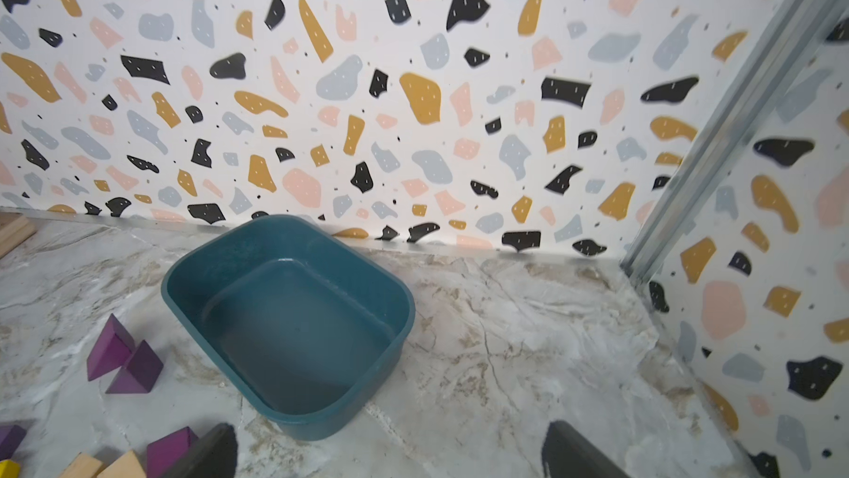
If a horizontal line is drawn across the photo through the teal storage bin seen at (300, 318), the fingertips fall below it.
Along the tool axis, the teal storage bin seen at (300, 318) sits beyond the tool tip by 236 mm.
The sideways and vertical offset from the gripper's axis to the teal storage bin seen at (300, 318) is 110 mm left and 134 mm down.
